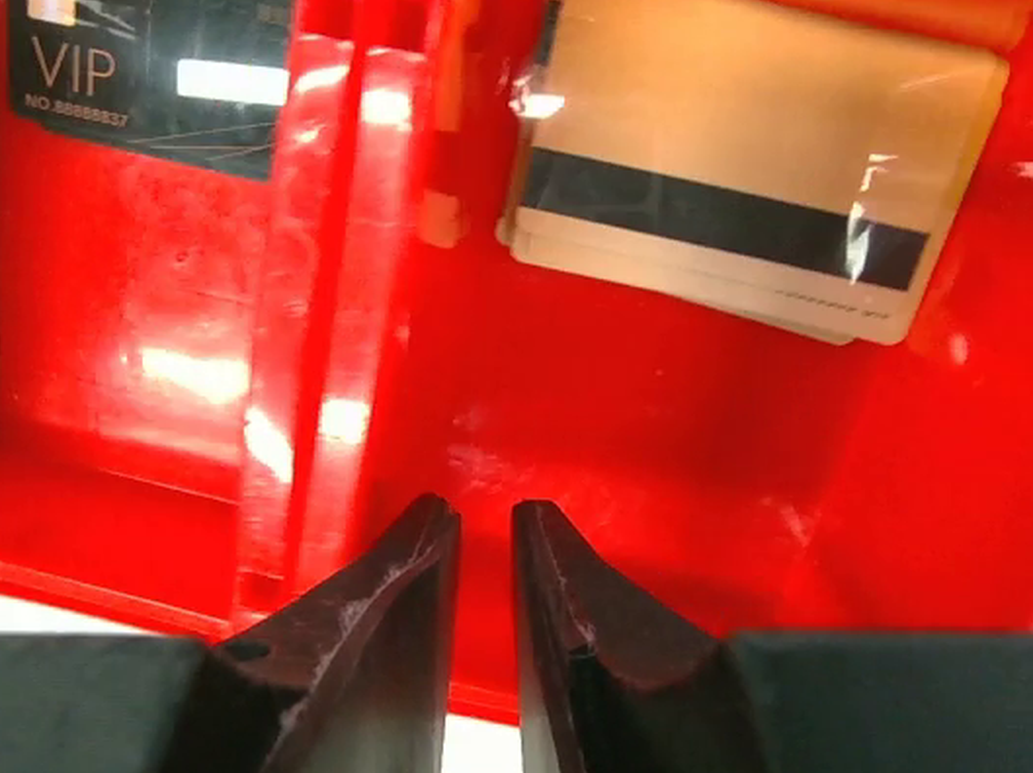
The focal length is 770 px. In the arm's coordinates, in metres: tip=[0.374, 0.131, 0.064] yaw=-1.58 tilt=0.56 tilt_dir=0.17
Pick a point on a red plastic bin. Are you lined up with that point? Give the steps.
Red plastic bin: pixel (170, 381)
Going straight down, the gripper lands at: (507, 431)
Error right in the image ~ -0.087 m
Error up in the image ~ 0.010 m
Image right, in the arm's axes = (cos(yaw), sin(yaw)) = (cos(-1.58), sin(-1.58)) = (-0.009, -1.000)
Image up, in the arm's axes = (-sin(yaw), cos(yaw)) = (1.000, -0.009)
Move = error right * image right + error up * image up = -0.087 * (-0.009, -1.000) + 0.010 * (1.000, -0.009) = (0.011, 0.087) m
New position = tip + move = (0.374, 0.131) + (0.011, 0.087) = (0.385, 0.218) m
Length of the move = sqrt(0.011**2 + 0.087**2) = 0.088 m
Lined up (within 0.02 m)? 0.088 >= 0.02, so no
